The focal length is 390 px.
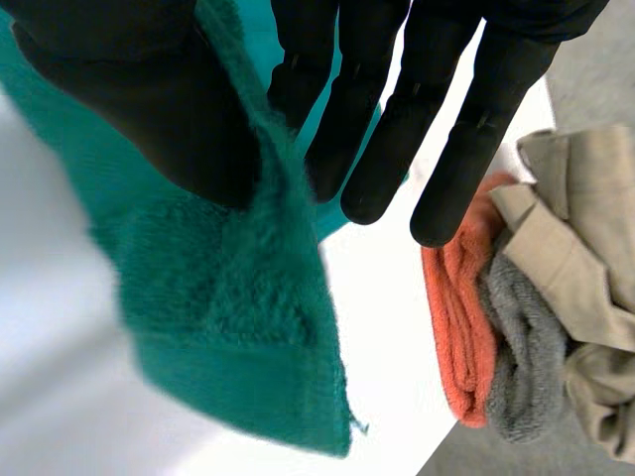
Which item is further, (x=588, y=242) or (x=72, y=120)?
(x=588, y=242)

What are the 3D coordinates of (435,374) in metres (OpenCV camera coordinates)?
(0.109, 0.126, 0.351)

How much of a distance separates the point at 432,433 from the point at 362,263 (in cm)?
17.6

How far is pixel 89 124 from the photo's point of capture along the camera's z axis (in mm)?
188

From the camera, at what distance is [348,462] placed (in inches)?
11.35

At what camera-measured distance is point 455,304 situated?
337 millimetres

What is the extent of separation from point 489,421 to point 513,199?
18.7 centimetres

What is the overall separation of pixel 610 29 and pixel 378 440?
0.596 meters

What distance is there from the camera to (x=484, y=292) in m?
0.309

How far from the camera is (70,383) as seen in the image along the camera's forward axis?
18.6 centimetres

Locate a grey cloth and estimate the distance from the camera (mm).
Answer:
(520,366), 288 mm

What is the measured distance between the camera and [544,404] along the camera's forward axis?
10.88 inches

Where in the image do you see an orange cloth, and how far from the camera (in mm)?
[460,328], 341 mm

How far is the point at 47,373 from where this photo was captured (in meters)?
0.181

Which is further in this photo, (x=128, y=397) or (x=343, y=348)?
(x=343, y=348)

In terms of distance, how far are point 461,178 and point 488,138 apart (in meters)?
0.014

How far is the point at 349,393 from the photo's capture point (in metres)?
0.290

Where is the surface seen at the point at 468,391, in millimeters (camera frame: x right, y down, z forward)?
(137, 139, 345)

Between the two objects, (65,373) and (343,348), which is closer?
(65,373)
